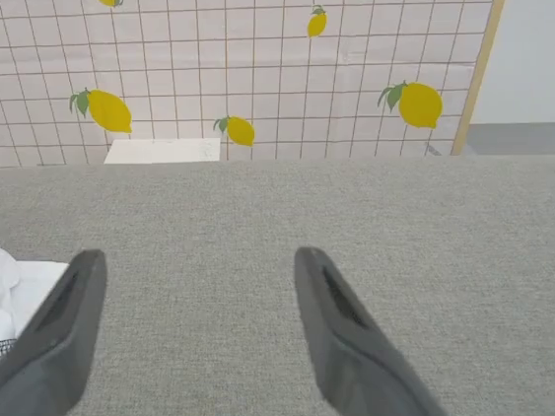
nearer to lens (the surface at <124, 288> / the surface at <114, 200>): the surface at <124, 288>
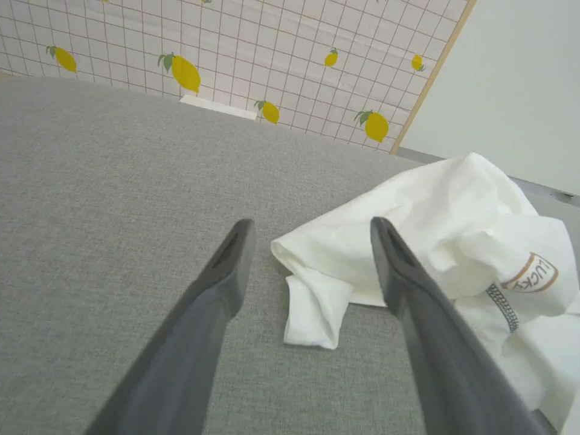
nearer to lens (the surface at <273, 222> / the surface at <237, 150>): the surface at <273, 222>
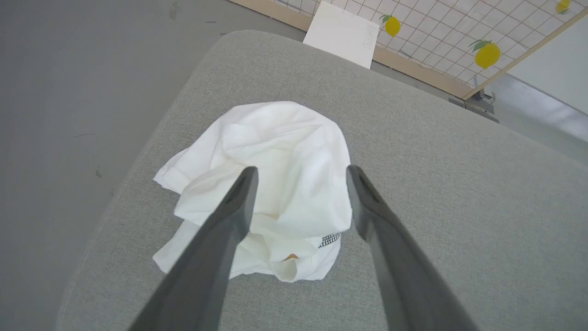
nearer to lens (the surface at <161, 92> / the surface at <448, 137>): the surface at <448, 137>
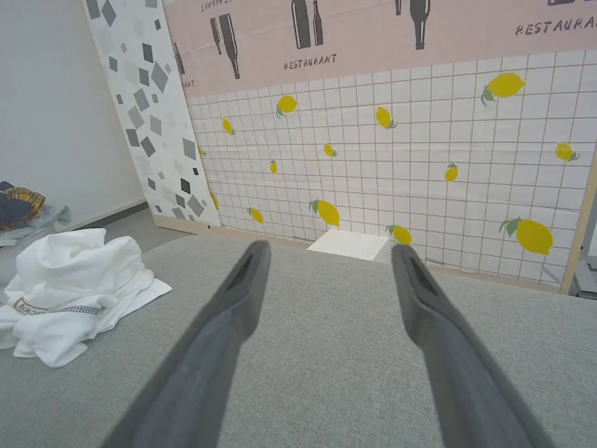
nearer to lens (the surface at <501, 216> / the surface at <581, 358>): the surface at <581, 358>
